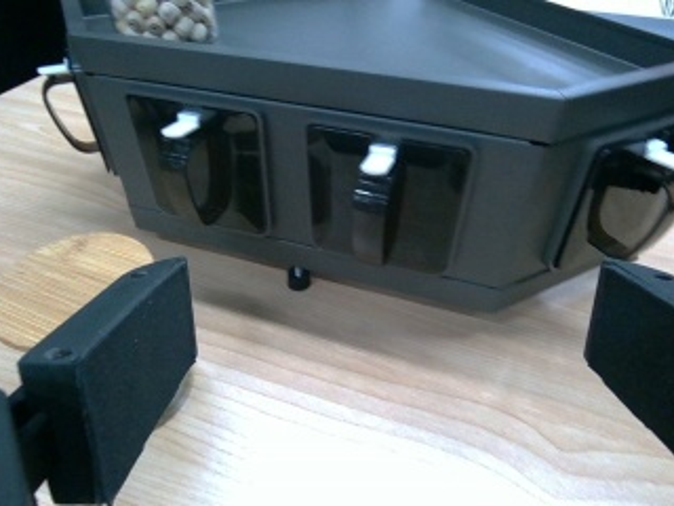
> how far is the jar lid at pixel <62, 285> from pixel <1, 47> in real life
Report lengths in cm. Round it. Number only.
126
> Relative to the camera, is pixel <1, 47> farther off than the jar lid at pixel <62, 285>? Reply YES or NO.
YES
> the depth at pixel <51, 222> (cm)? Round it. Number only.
36
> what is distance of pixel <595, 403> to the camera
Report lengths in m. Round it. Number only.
0.25
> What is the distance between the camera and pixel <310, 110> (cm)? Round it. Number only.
22
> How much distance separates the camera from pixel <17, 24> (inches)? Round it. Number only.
45
